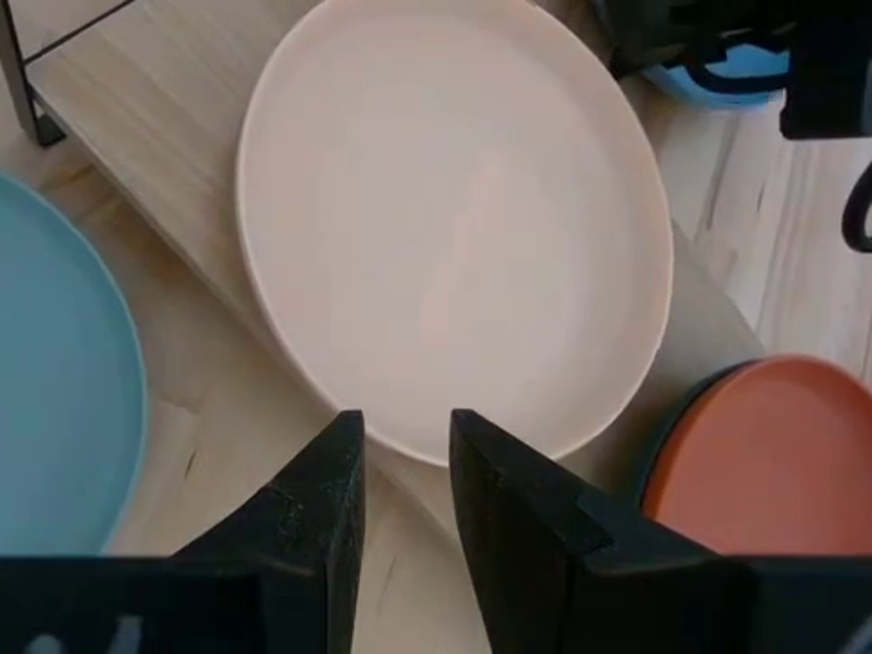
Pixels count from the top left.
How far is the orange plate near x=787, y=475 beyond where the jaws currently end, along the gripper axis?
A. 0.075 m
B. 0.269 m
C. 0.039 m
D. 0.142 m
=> D. 0.142 m
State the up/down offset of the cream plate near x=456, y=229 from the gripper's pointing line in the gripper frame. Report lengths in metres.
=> 0.008 m up
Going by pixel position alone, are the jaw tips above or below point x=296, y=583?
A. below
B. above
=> B. above
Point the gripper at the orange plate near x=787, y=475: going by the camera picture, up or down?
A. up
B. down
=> B. down
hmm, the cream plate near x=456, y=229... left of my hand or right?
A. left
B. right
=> B. right
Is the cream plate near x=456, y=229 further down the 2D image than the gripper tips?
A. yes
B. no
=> B. no
